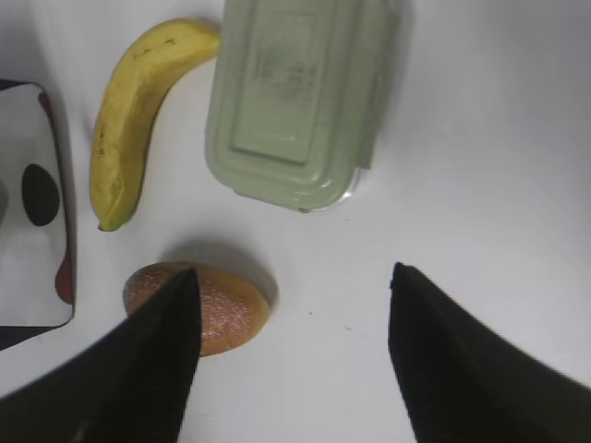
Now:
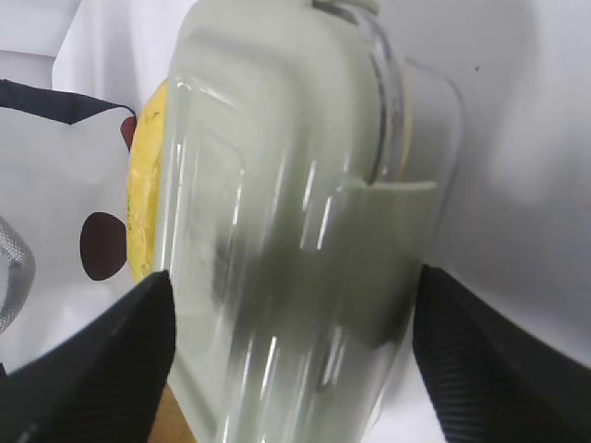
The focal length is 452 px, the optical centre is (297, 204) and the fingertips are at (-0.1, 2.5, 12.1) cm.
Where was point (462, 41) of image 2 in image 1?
out of view
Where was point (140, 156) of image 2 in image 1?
[120, 86]
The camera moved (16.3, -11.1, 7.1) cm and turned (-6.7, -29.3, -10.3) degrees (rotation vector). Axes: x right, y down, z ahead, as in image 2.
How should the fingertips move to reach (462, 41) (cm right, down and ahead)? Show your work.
Match in image 1: out of view, so can't triangulate
Estimated depth ≈ 12.9 cm
Right of the camera = (x − centre x) × depth / focal length = (462 − 297) × 12.9 / 452 = 4.7 cm
Down from the camera = (y − centre y) × depth / focal length = (41 − 204) × 12.9 / 452 = -4.7 cm
Offset = (right, down, depth) − fingertips = (4.7, -4.7, 12.9) − (-0.1, 2.5, 12.1) = (4.8, -7.2, 0.8) cm
Would the fingertips close on that exact spot? no
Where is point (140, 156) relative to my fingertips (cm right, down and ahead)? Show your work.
Match in image 1: (120, 86)
Lens distortion: small
With the camera's turn undone = (120, 86) rotated by (6.7, 29.3, 10.3) degrees = (385, 25)
Shift in x = 385 − 140 = 245 px
Pixels from centre = 385 − 297 = 88 px
Depth = (focal length × move right − pixels from centre × move ahead) / shift = (452 × 16.3 − 88 × 7.1) / 245 = (7367.6 − 624.8) / 245 = 6742.8 / 245 = 27.5 cm
Right of the camera = (x − centre x) × depth / focal length = (140 − 297) × 27.5 / 452 = -9.6 cm
Down from the camera = (y − centre y) × depth / focal length = (156 − 204) × 27.5 / 452 = -2.9 cm
Offset = (right, down, depth) − fingertips = (-9.6, -2.9, 27.5) − (-0.1, 2.5, 12.1) = (-9.5, -5.4, 15.4) cm
Would the fingertips close on that exact spot? no
